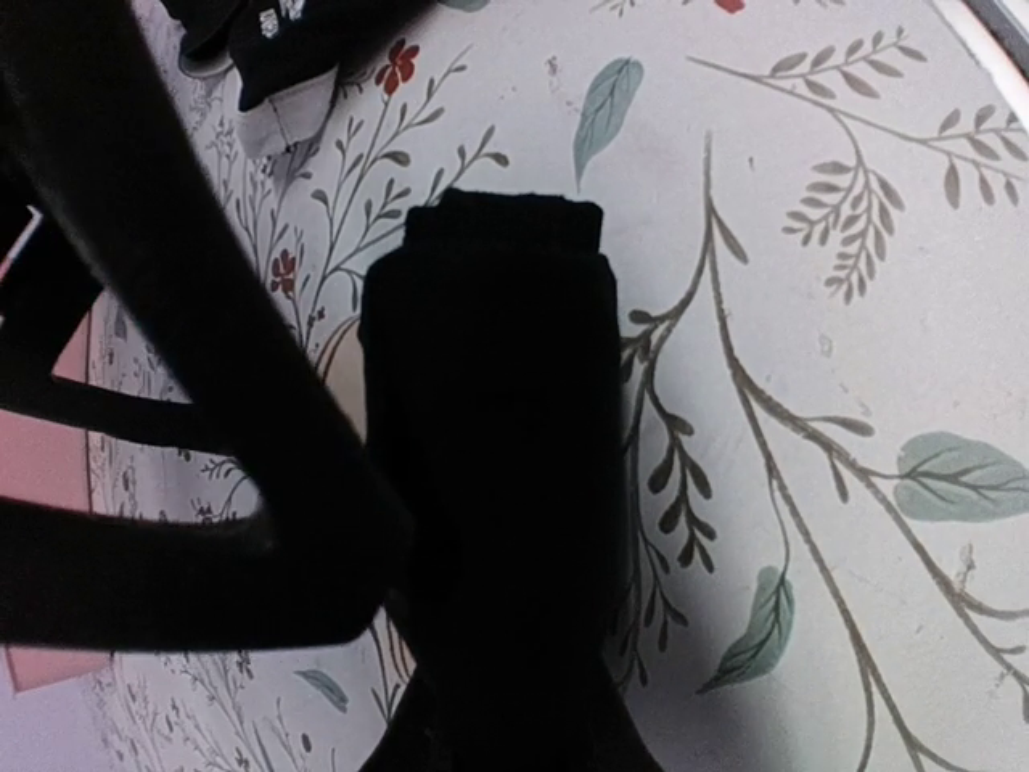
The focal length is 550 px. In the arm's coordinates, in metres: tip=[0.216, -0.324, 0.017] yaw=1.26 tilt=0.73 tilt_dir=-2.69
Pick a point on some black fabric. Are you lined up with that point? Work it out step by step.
Black fabric: at (338, 32)
Going straight down, the gripper lands at: (511, 655)
Error right in the picture ~ -0.058 m
Error up in the picture ~ 0.154 m
Picture right, in the arm's axes = (cos(yaw), sin(yaw)) = (cos(1.26), sin(1.26)) = (0.306, 0.952)
Picture up, in the arm's axes = (-sin(yaw), cos(yaw)) = (-0.952, 0.306)
Move = error right * picture right + error up * picture up = -0.058 * (0.306, 0.952) + 0.154 * (-0.952, 0.306) = (-0.164, -0.008) m
Target = tip + move = (0.216, -0.324) + (-0.164, -0.008) = (0.052, -0.332) m
Distance to move = sqrt((-0.164)**2 + (-0.008)**2) = 0.164 m
Lined up (within 0.02 m)? 0.164 >= 0.02, so no
